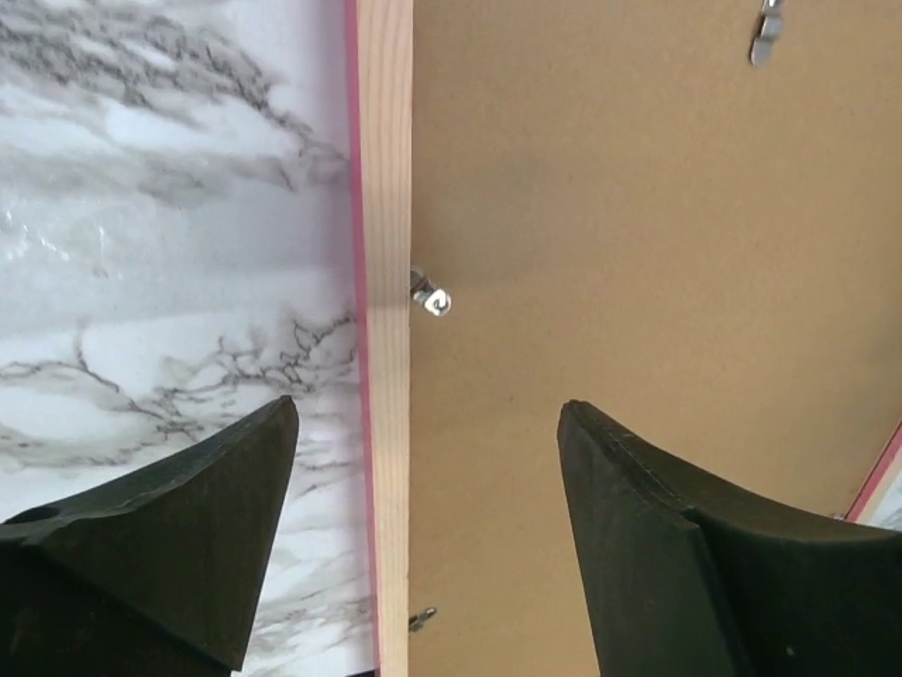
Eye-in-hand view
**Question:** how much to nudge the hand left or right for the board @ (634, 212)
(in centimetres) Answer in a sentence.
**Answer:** Measured left/right from the fingertips, the board @ (634, 212) sits 7.3 cm right.

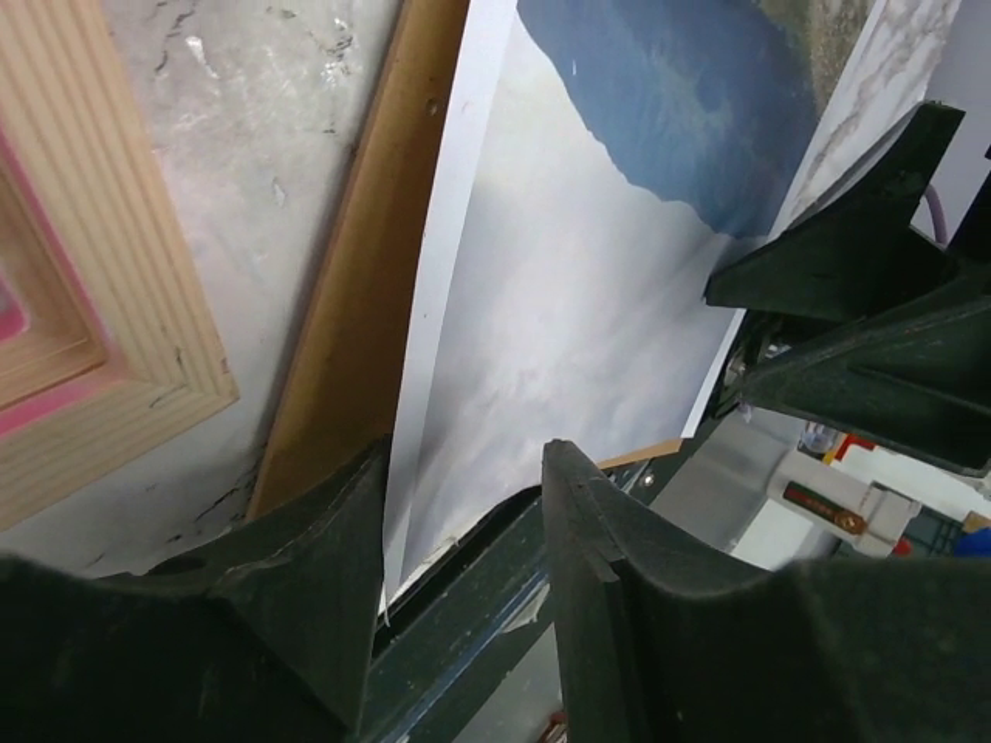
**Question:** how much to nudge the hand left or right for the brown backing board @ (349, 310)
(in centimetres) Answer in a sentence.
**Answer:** Measured left/right from the fingertips, the brown backing board @ (349, 310) sits 2.7 cm left.

